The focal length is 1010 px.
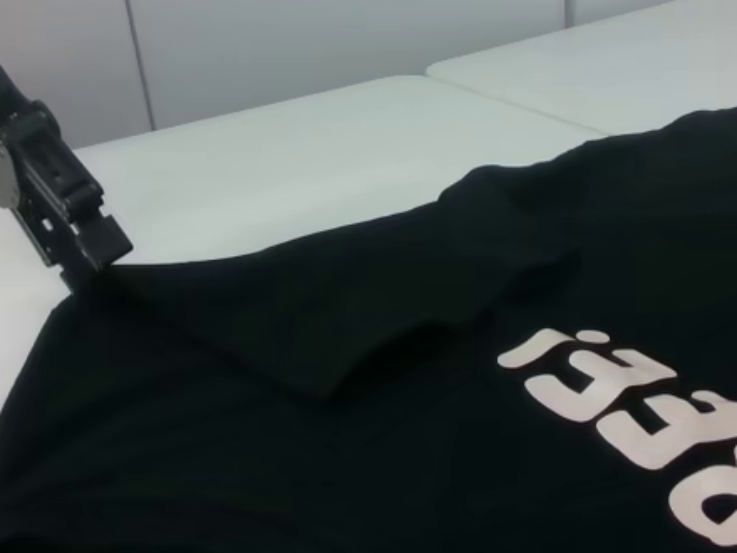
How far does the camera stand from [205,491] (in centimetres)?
36.1

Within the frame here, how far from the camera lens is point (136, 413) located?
413 mm

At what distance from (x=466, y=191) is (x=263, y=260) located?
0.421 feet

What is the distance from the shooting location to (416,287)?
483mm

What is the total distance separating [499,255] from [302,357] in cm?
12.6

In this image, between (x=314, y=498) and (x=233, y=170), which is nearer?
(x=314, y=498)

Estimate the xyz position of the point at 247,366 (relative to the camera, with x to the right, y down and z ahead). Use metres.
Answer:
(-0.052, 0.038, 0.436)

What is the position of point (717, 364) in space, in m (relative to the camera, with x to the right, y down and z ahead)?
(0.137, 0.034, 0.401)

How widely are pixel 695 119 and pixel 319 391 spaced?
38.1cm

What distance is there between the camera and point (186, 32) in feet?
2.827

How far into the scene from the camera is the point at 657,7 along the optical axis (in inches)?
38.79

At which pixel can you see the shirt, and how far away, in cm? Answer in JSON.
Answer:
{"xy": [468, 386], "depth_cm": 40.6}

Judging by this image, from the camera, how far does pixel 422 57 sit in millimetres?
948

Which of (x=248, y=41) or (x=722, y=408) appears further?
(x=248, y=41)

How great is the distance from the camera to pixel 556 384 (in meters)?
0.400

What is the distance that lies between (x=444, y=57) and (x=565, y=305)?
54.5 centimetres

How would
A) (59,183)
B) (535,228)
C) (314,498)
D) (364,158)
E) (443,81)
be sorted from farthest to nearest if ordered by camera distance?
(443,81) > (364,158) > (535,228) > (59,183) > (314,498)

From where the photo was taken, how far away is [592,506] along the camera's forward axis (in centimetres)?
33.1
